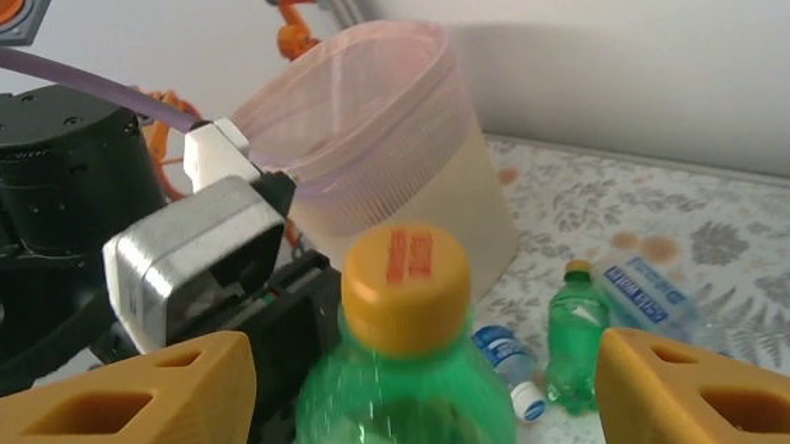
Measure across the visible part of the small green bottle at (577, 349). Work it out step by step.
Real span ≈ 15.7 cm
Edges: (573, 415), (584, 262)
Apparent span = √((584 - 573)² + (415 - 262)²) = 153 px
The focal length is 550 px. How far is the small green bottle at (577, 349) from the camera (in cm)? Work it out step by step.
Depth = focal length × real span / apparent span = 550 × 15.7 / 153 = 56.4 cm
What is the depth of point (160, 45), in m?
0.76
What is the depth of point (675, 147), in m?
0.75
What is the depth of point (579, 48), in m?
0.75
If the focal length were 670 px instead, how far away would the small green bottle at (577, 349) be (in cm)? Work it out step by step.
Depth = focal length × real span / apparent span = 670 × 15.7 / 153 = 68.8 cm
